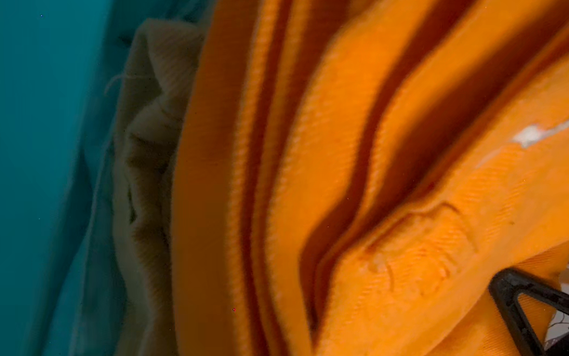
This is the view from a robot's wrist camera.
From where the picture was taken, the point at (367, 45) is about 6.6 centimetres away.
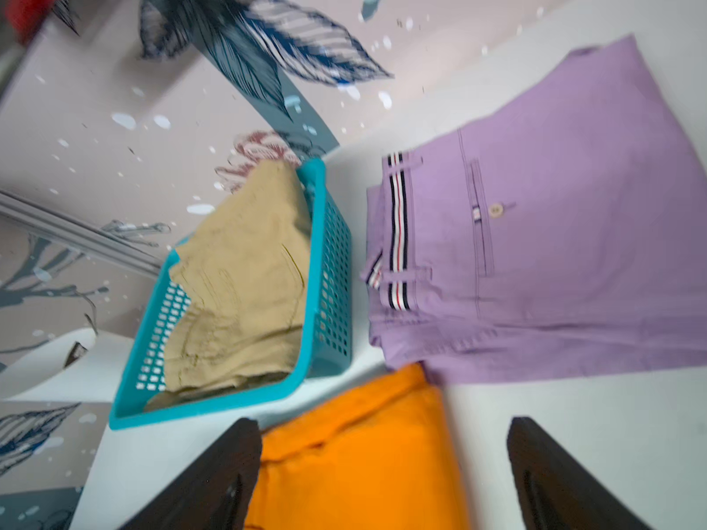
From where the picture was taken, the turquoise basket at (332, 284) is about 32.0 centimetres away.
